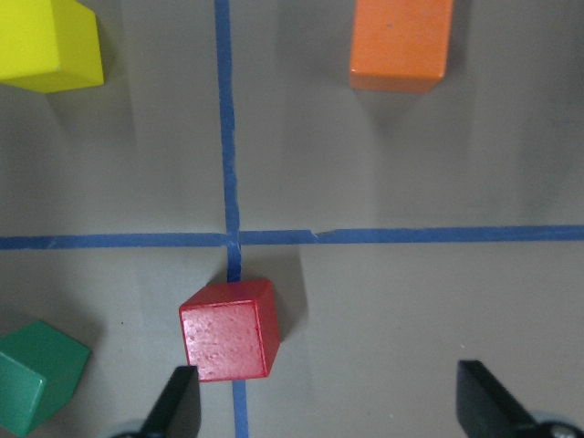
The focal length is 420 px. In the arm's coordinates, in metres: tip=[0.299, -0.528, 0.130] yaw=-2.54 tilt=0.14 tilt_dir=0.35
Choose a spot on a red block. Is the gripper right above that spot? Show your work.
Red block: at (228, 319)
Where the gripper would land: (339, 292)
Error right in the picture ~ -0.063 m
Error up in the picture ~ -0.005 m
Picture right, in the arm's axes = (cos(yaw), sin(yaw)) = (cos(-2.54), sin(-2.54)) = (-0.824, -0.566)
Picture up, in the arm's axes = (-sin(yaw), cos(yaw)) = (0.566, -0.824)
Move = error right * picture right + error up * picture up = -0.063 * (-0.824, -0.566) + (-0.005) * (0.566, -0.824) = (0.049, 0.040) m
Target = tip + move = (0.299, -0.528) + (0.049, 0.040) = (0.348, -0.488) m
Distance to move = sqrt(0.049**2 + 0.040**2) = 0.063 m
Lined up (within 0.02 m)? 0.063 >= 0.02, so no
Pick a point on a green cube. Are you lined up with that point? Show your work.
Green cube: at (43, 360)
Where the gripper would land: (339, 292)
Error right in the picture ~ -0.199 m
Error up in the picture ~ -0.041 m
Picture right, in the arm's axes = (cos(yaw), sin(yaw)) = (cos(-2.54), sin(-2.54)) = (-0.824, -0.566)
Picture up, in the arm's axes = (-sin(yaw), cos(yaw)) = (0.566, -0.824)
Move = error right * picture right + error up * picture up = -0.199 * (-0.824, -0.566) + (-0.041) * (0.566, -0.824) = (0.141, 0.146) m
Target = tip + move = (0.299, -0.528) + (0.141, 0.146) = (0.440, -0.382) m
Distance to move = sqrt(0.141**2 + 0.146**2) = 0.203 m
Lined up (within 0.02 m)? 0.203 >= 0.02, so no
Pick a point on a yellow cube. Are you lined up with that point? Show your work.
Yellow cube: at (49, 41)
Where the gripper would land: (339, 292)
Error right in the picture ~ -0.163 m
Error up in the picture ~ 0.160 m
Picture right, in the arm's axes = (cos(yaw), sin(yaw)) = (cos(-2.54), sin(-2.54)) = (-0.824, -0.566)
Picture up, in the arm's axes = (-sin(yaw), cos(yaw)) = (0.566, -0.824)
Move = error right * picture right + error up * picture up = -0.163 * (-0.824, -0.566) + 0.160 * (0.566, -0.824) = (0.225, -0.040) m
Target = tip + move = (0.299, -0.528) + (0.225, -0.040) = (0.524, -0.568) m
Distance to move = sqrt(0.225**2 + (-0.040)**2) = 0.229 m
Lined up (within 0.02 m)? 0.229 >= 0.02, so no
